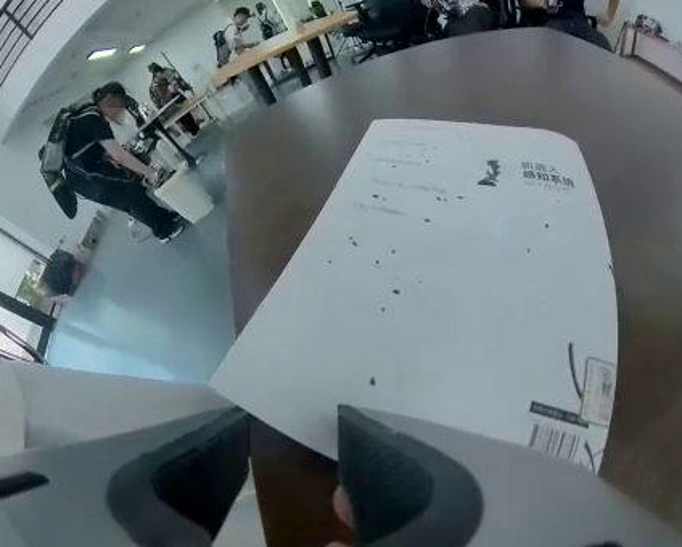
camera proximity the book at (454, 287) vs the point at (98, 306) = The book at (454, 287)
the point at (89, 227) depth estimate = 2.665 m
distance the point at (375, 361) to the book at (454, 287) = 0.058 m
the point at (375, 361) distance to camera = 0.131 m
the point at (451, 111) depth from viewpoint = 0.235 m
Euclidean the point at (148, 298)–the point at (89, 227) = 2.971 m
